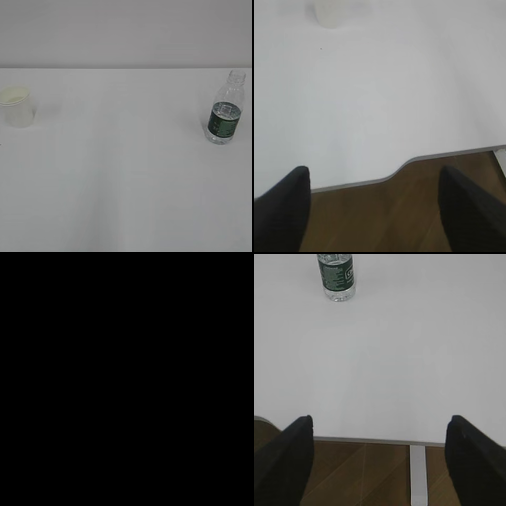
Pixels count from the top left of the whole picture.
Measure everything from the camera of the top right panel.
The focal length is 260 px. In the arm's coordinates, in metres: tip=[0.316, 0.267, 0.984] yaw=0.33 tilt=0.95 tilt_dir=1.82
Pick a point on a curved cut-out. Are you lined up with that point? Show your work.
Curved cut-out: pixel (401, 167)
Where the gripper would land if lowered vertically: (349, 248)
Error right in the image ≈ 0.070 m
Error up in the image ≈ 0.108 m
Image right, in the arm's axes = (cos(yaw), sin(yaw)) = (cos(0.33), sin(0.33)) = (0.946, 0.324)
Image up, in the arm's axes = (-sin(yaw), cos(yaw)) = (-0.324, 0.946)
Move = error right * image right + error up * image up = 0.070 * (0.946, 0.324) + 0.108 * (-0.324, 0.946) = (0.031, 0.125) m
Goal = tip + move = (0.316, 0.267) + (0.031, 0.125) = (0.347, 0.392) m
Distance to move = sqrt(0.031^2 + 0.125^2) = 0.129 m
Lined up (within 0.02 m)? 0.129 >= 0.02, so no
